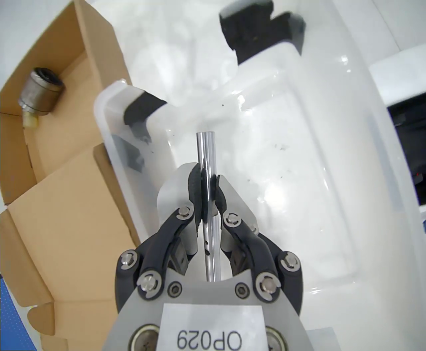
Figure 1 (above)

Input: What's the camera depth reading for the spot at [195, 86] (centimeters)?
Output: around 21.3 centimetres
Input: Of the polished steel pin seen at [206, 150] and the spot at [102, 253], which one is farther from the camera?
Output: the spot at [102, 253]
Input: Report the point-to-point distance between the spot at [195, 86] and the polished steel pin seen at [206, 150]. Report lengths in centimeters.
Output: around 13.2 centimetres
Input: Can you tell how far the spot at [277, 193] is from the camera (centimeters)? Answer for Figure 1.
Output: around 19.4 centimetres
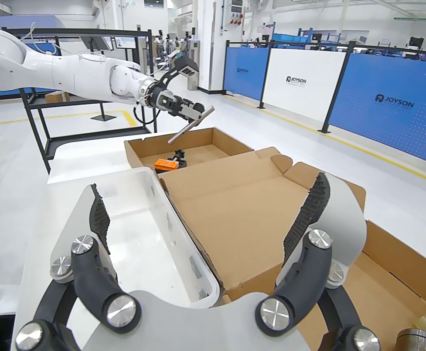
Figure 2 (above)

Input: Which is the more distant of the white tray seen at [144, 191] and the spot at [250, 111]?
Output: the spot at [250, 111]
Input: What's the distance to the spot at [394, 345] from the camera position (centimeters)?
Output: around 27.5 centimetres
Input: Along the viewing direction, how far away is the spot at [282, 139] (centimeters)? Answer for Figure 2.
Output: around 282.7 centimetres
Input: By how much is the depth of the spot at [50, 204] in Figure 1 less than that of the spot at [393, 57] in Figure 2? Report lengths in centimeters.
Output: 207.6 centimetres
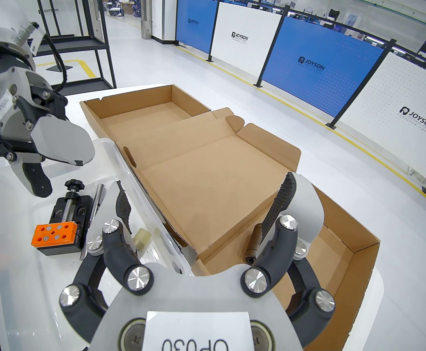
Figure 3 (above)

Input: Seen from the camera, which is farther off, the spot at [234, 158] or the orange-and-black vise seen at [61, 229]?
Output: the spot at [234, 158]
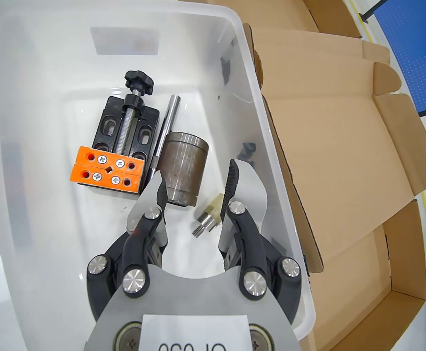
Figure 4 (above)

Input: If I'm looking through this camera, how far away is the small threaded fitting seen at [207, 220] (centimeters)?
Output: around 19.4 centimetres
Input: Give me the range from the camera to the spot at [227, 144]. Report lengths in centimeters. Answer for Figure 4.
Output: around 21.0 centimetres
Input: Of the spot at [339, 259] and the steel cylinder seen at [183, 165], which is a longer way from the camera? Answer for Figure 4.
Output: the spot at [339, 259]
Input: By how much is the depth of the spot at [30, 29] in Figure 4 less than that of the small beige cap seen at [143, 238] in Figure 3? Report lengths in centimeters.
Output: 17.8 centimetres
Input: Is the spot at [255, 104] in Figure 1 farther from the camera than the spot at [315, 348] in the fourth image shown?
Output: no
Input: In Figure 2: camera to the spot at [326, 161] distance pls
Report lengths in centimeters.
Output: around 235.6 centimetres
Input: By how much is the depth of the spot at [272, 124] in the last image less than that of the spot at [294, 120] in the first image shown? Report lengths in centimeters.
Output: 3.1 centimetres
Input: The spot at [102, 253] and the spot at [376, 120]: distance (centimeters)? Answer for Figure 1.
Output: around 37.8 centimetres
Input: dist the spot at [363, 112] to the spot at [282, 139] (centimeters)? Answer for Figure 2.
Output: around 110.3 centimetres
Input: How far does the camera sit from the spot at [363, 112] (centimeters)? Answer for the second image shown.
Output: around 271.0 centimetres
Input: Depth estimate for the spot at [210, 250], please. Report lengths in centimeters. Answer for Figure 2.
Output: around 32.0 centimetres
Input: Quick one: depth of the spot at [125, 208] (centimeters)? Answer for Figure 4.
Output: around 18.2 centimetres
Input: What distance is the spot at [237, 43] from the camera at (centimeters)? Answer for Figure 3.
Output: around 292.4 centimetres
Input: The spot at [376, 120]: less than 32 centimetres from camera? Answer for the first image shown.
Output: yes
